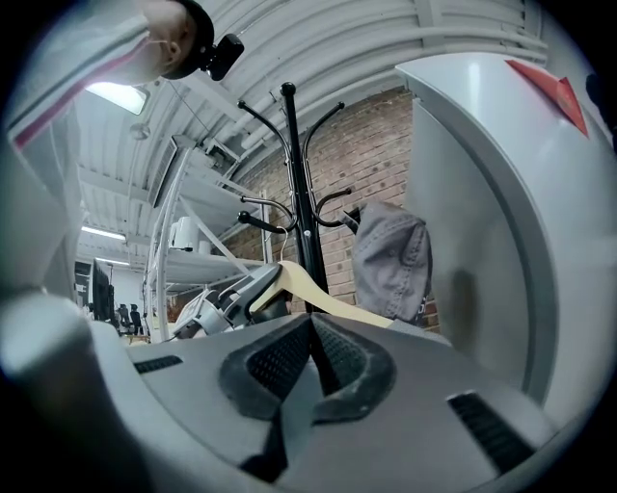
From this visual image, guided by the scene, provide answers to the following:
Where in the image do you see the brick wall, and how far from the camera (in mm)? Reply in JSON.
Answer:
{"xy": [371, 144], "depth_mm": 768}

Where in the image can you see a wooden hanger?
[328, 298]

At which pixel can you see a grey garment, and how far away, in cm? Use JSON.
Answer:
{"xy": [391, 259], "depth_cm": 18.4}

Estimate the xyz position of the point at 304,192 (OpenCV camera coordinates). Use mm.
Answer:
(-13, -117, 309)

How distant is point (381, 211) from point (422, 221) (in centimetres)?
6.2

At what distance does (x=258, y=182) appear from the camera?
127.5 centimetres

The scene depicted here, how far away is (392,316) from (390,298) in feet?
0.08

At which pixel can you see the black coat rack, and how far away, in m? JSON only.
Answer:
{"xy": [297, 192], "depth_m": 0.309}

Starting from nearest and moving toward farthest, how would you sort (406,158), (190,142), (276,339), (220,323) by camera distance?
(276,339) → (220,323) → (406,158) → (190,142)

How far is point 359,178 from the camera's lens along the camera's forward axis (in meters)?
0.78

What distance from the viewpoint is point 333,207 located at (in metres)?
0.83

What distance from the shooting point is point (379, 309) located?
17.0 cm

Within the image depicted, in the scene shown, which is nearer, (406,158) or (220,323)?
(220,323)

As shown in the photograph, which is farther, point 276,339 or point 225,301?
point 225,301

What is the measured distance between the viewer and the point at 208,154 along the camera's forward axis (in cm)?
113.5

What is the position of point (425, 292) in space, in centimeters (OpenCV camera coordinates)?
(15.7, 6.4, 16.3)

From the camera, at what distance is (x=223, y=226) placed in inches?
47.27

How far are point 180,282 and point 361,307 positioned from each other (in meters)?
1.61

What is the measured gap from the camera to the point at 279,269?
22.6cm

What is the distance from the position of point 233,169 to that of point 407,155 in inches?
60.25

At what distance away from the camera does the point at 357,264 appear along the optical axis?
0.646 feet
